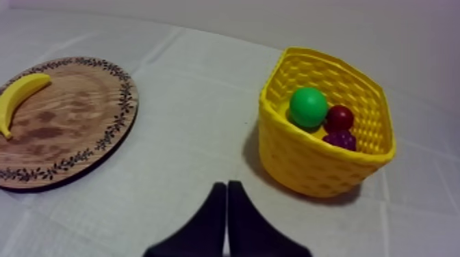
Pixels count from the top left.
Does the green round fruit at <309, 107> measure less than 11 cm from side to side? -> Yes.
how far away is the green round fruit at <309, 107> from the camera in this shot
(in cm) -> Depth: 40.0 cm.
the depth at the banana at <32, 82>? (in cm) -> It's roughly 35.3 cm from the lens.
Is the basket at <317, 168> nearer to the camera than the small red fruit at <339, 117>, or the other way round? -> The basket is closest.
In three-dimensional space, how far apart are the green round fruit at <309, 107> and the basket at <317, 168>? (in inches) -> The distance is about 5.7 in.
